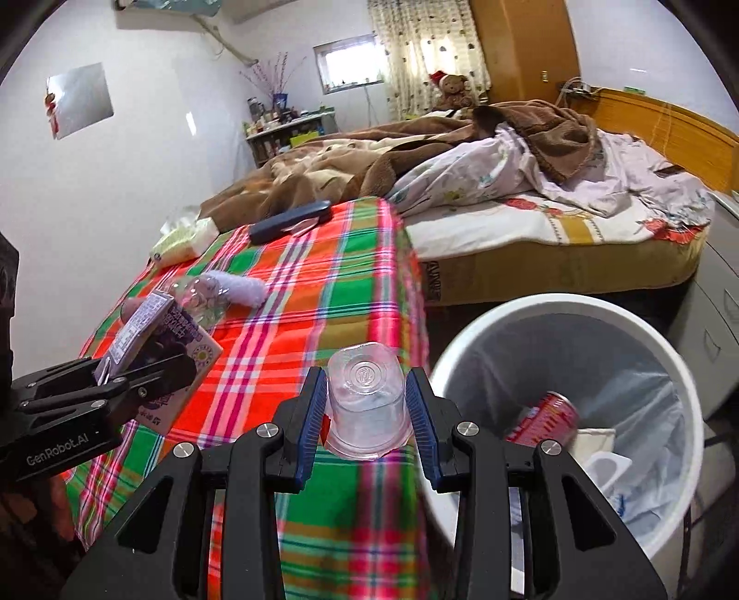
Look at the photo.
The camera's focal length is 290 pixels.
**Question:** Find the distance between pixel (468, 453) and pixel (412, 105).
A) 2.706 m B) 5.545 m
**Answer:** A

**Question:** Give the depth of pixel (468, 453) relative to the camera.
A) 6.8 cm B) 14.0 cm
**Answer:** A

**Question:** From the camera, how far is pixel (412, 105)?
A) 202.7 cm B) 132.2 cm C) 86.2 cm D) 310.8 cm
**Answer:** A

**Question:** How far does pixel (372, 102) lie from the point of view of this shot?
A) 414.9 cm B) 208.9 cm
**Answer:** B

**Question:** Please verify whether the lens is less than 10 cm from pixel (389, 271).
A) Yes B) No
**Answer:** B

